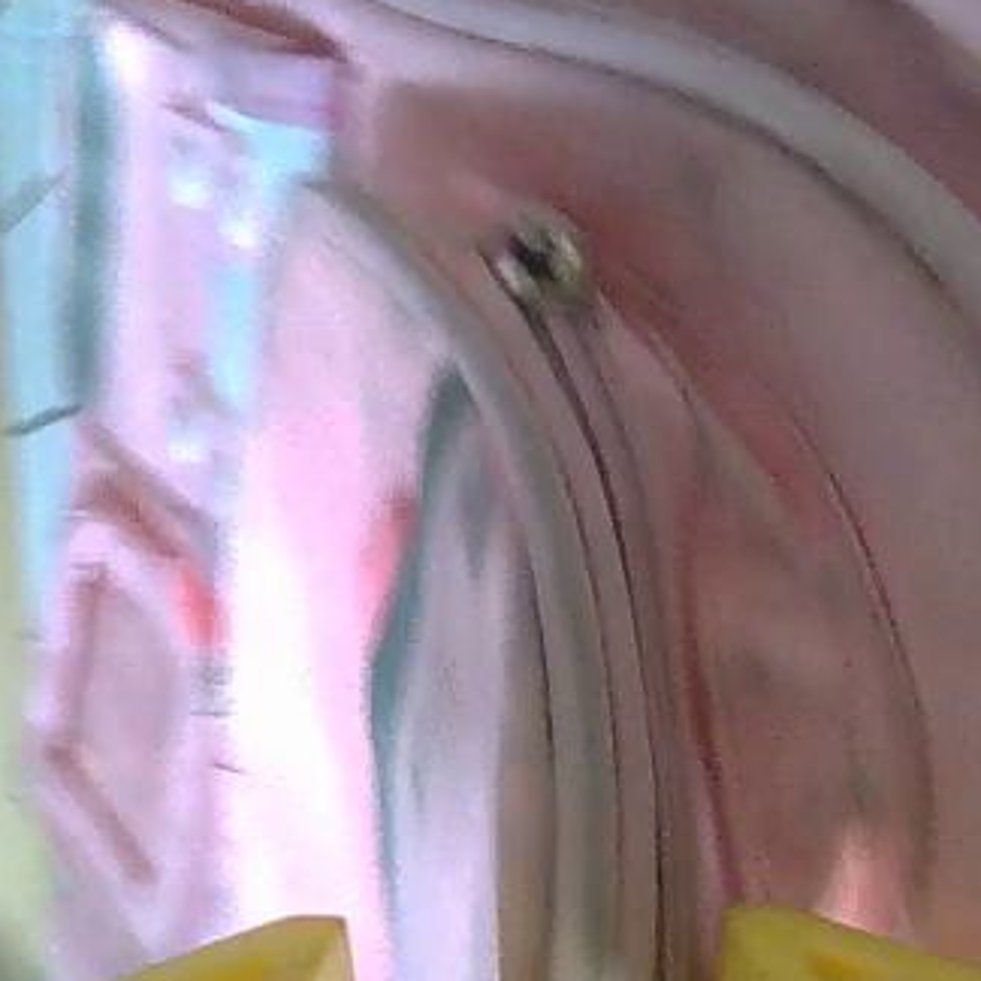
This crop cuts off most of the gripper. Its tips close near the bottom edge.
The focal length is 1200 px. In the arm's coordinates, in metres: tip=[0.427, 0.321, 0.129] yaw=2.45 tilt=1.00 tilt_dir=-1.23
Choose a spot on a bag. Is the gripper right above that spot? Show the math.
Bag: at (596, 704)
Spot straight below the gripper: (581, 959)
Gap right in the image ≈ -0.002 m
Gap up in the image ≈ 0.020 m
Image right, in the arm's axes = (cos(yaw), sin(yaw)) = (cos(2.45), sin(2.45)) = (-0.770, 0.638)
Image up, in the arm's axes = (-sin(yaw), cos(yaw)) = (-0.638, -0.770)
Move = gap right × image right + gap up × image up = -0.002 × (-0.770, 0.638) + 0.020 × (-0.638, -0.770) = (-0.011, -0.017) m
Target = tip + move = (0.427, 0.321) + (-0.011, -0.017) = (0.416, 0.304) m
Distance to move = √((-0.011)² + (-0.017)²) = 0.02025 m
Lined up (within 0.02 m)? 0.02025 ≥ 0.02, so no
